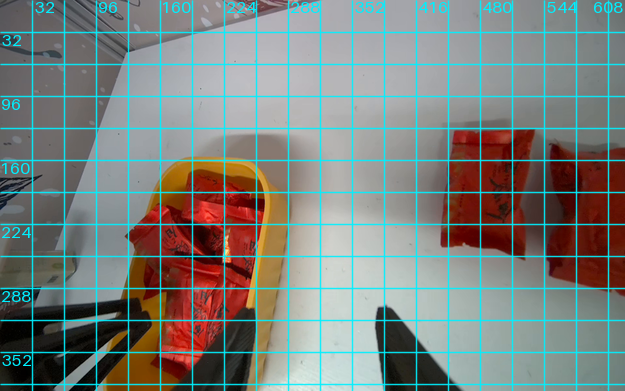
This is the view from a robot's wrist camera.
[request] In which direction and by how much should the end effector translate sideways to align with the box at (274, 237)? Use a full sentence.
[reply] In the left-right direction, the box at (274, 237) is displaced from the claw by 1.5 inches to the left.
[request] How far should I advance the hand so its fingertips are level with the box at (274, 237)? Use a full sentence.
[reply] The gripper's remaining advance to be level with the box at (274, 237) is 4.2 inches.
